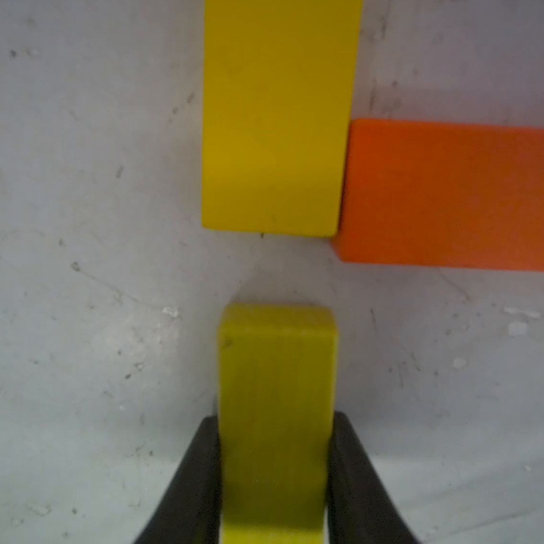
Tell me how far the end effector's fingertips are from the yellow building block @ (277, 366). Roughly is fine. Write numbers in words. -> three centimetres
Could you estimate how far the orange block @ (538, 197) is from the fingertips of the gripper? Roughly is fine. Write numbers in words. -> nine centimetres
